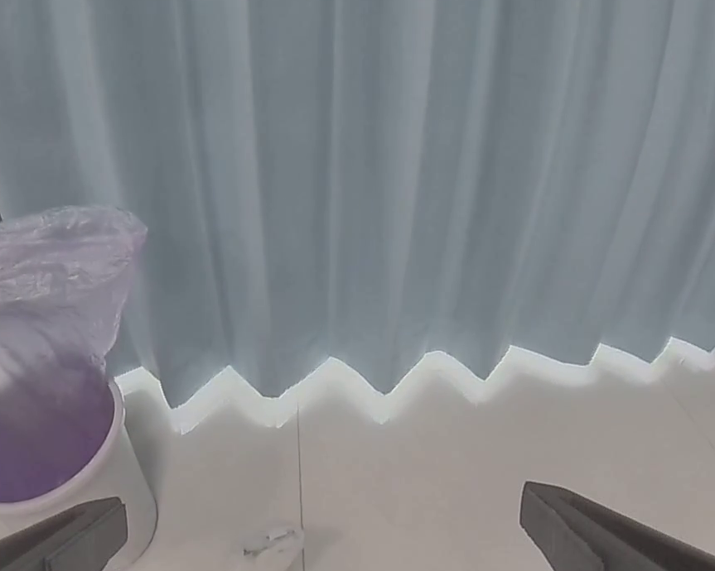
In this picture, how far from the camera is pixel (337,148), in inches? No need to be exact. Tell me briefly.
In camera coordinates, pixel (337,148) has a depth of 22in.
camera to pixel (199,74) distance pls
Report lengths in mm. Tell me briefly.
The camera sees pixel (199,74) at a depth of 483mm.
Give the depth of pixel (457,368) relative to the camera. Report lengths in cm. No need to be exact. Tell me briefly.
The z-distance from the camera to pixel (457,368) is 85cm.
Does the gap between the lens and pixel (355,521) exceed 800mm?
No
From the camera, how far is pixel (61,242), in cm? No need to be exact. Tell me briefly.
In camera coordinates, pixel (61,242) has a depth of 36cm.
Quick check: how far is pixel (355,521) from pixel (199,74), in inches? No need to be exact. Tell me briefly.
Pixel (355,521) and pixel (199,74) are 25in apart.
